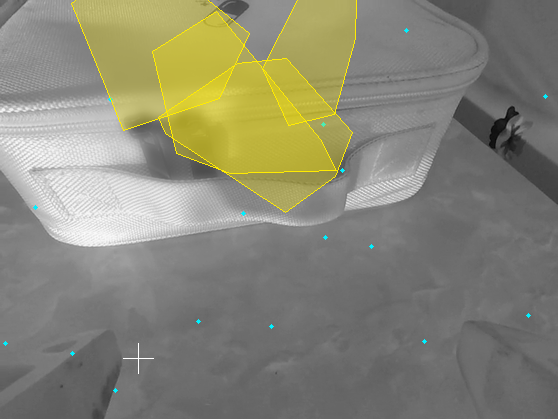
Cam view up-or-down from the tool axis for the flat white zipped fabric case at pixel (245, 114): Up.
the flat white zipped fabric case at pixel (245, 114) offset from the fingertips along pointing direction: 3 in.
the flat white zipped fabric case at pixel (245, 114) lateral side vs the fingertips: Left.
